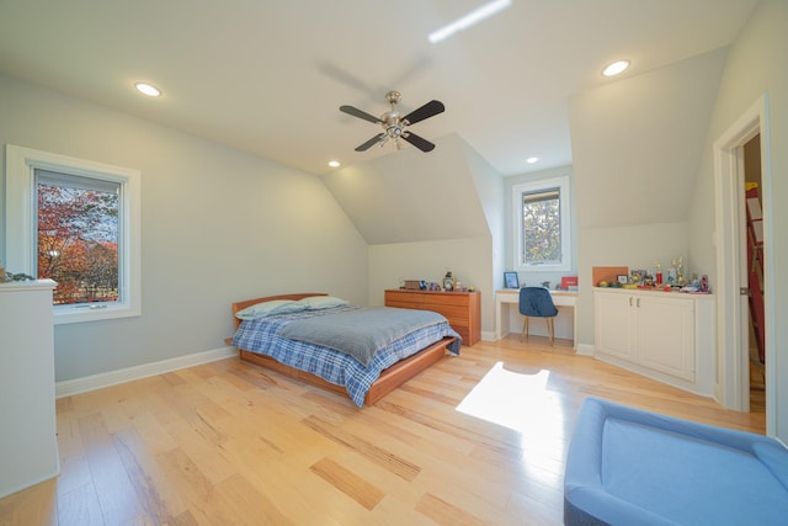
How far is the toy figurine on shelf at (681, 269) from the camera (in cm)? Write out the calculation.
Edge pixels: (678, 257), (682, 286)
Real span ≈ 31.5 cm
Apparent span = sqrt((682 - 678)^2 + (286 - 257)^2) = 29 px
Focal length ≈ 280 px
Depth = focal length * real span / apparent span = 280 * 31.5 / 29 = 304.1 cm
